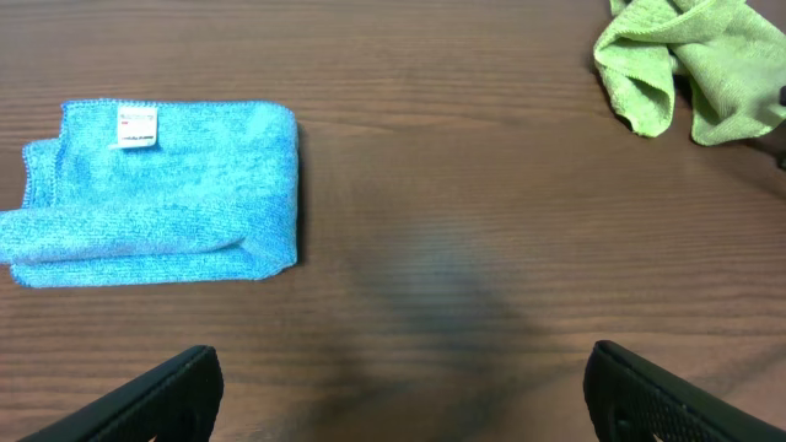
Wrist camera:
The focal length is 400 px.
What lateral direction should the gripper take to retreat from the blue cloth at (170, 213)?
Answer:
Right.
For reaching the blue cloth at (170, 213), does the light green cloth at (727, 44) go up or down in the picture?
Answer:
Down.
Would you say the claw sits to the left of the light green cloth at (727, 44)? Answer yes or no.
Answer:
Yes.
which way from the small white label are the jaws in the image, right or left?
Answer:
Right.
